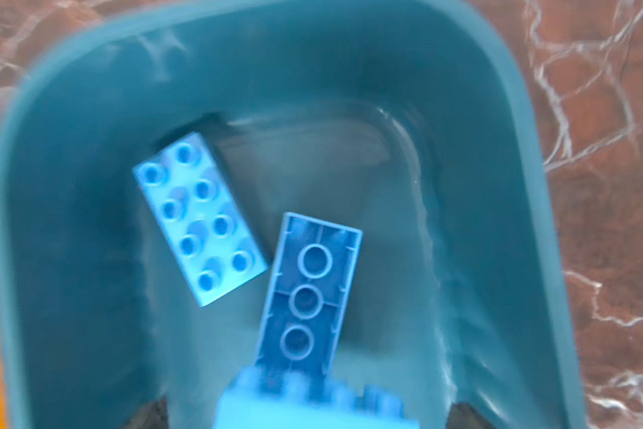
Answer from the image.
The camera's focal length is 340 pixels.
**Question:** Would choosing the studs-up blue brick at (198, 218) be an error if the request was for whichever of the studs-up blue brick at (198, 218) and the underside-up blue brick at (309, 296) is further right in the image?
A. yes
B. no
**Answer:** A. yes

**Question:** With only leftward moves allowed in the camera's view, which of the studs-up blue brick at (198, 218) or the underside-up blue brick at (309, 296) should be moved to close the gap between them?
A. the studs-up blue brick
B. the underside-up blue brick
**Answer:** B. the underside-up blue brick

